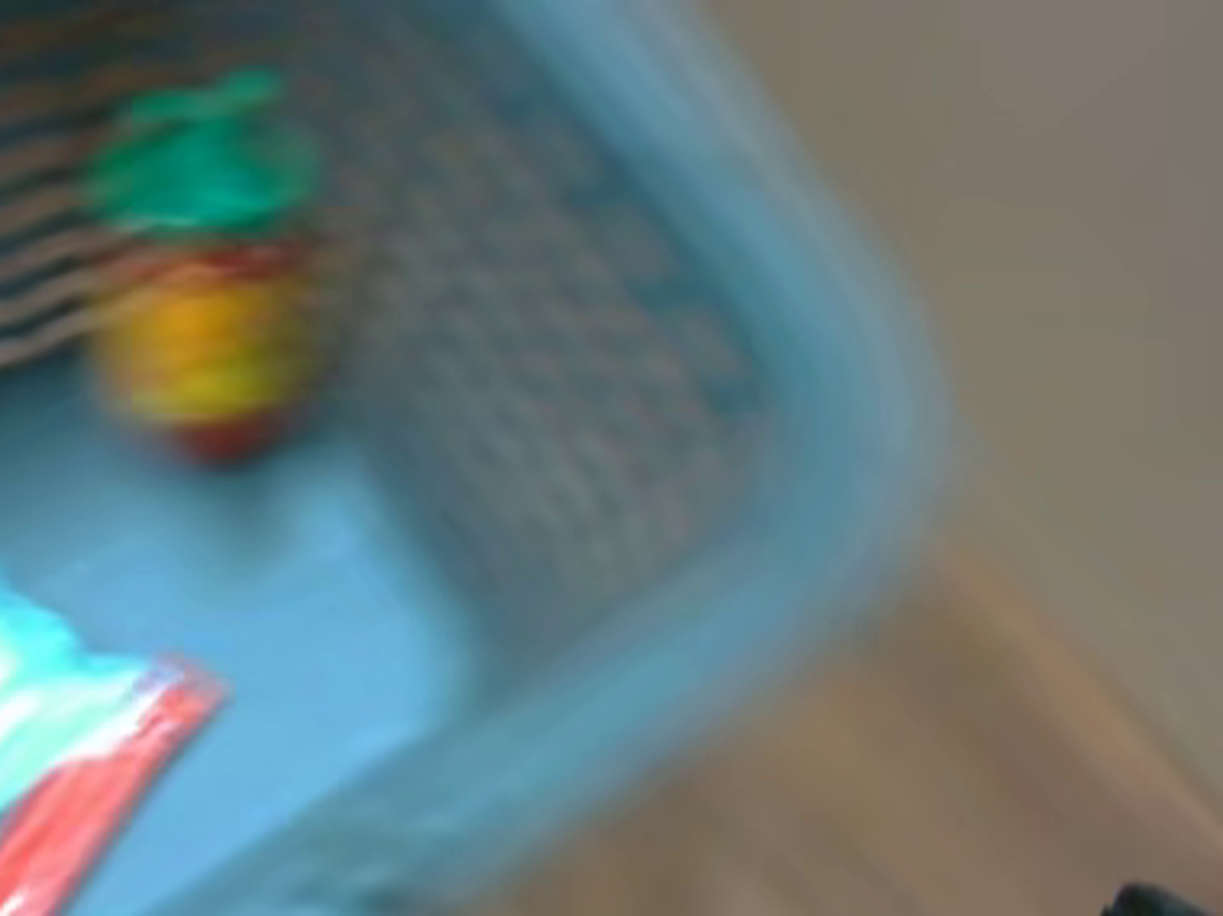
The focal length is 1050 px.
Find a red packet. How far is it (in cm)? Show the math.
Pixel: (62, 827)
Opposite edges: (15, 808), (93, 866)
Size in pixels = sqrt((93 - 15)**2 + (866 - 808)**2) = 97 px
True size ~ 3.6 cm
Distance = focal length * true size / size in pixels = 1050 * 3.6 / 97 = 39.0 cm
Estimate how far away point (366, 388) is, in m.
0.410
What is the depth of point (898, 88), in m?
0.475
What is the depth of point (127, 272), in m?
0.399
